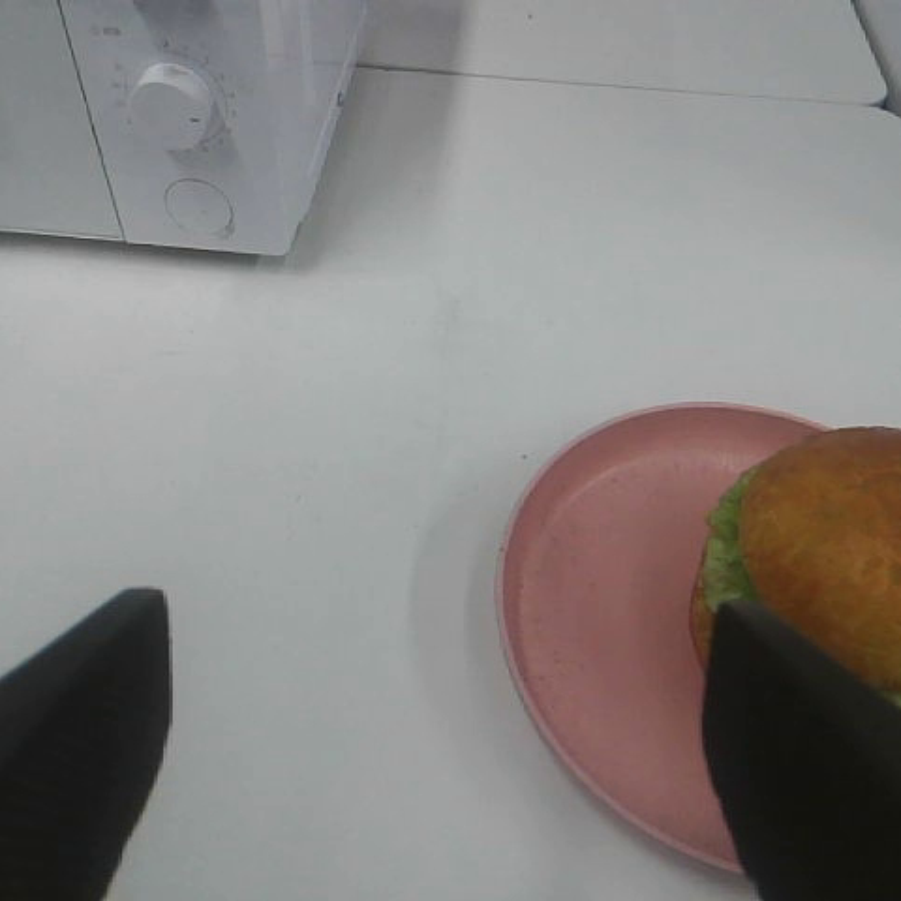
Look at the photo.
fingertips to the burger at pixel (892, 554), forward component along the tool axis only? 15.9 cm
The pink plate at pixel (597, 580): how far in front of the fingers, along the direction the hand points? 23.7 cm
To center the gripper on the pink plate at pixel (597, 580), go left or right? right
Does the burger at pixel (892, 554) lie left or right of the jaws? right
